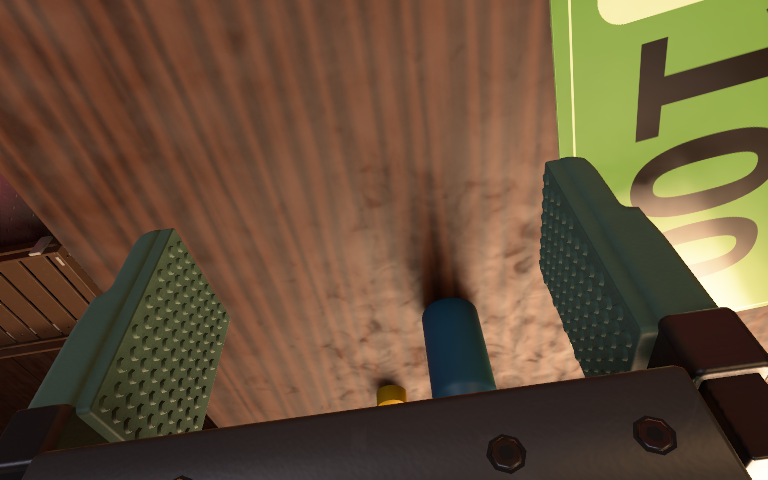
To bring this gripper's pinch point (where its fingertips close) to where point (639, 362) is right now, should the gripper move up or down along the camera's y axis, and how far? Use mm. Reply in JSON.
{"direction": "down", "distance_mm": 19}

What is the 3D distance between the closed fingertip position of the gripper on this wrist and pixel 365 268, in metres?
0.39

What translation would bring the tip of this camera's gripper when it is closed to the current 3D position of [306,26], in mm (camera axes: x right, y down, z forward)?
(-54, -163, 224)

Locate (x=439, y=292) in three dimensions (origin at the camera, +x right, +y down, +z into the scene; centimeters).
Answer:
(6.5, 6.2, 55.5)

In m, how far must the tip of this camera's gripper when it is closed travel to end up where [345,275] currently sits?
0.40

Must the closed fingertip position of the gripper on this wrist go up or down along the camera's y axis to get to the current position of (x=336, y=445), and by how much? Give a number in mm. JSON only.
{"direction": "down", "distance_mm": 25}

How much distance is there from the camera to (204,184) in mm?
443

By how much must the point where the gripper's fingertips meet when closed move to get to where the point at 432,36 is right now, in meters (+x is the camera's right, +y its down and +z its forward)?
(0.042, -0.159, 0.233)

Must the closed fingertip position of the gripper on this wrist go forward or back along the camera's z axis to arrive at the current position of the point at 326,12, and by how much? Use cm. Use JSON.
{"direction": "forward", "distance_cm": 21.8}

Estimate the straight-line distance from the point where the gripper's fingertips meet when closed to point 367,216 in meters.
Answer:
0.35

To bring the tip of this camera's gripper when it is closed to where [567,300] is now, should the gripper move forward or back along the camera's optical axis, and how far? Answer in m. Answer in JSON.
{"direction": "back", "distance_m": 0.017}

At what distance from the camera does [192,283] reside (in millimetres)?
127

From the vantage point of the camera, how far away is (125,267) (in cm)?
11.3

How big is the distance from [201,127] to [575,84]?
31.7cm

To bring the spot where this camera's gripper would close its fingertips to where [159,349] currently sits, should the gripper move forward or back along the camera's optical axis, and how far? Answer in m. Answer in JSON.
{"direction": "back", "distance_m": 0.025}

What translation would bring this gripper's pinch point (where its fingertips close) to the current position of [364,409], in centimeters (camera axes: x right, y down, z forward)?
(0.2, 2.2, -6.5)

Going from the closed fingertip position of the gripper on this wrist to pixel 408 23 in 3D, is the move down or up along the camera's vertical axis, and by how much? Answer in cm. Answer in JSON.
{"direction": "up", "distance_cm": 16.6}

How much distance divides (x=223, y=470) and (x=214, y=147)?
1.291ft

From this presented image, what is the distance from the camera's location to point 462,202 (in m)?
0.47

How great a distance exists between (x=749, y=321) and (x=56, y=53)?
0.81m
